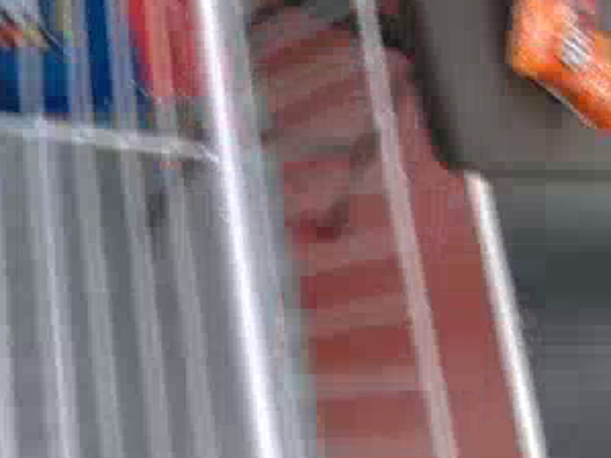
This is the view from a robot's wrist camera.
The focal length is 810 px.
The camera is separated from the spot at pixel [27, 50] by 39 centimeters.
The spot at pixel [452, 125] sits 94 centimeters from the camera.
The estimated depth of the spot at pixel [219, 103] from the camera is 40 centimeters.
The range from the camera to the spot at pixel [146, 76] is 41 centimeters.
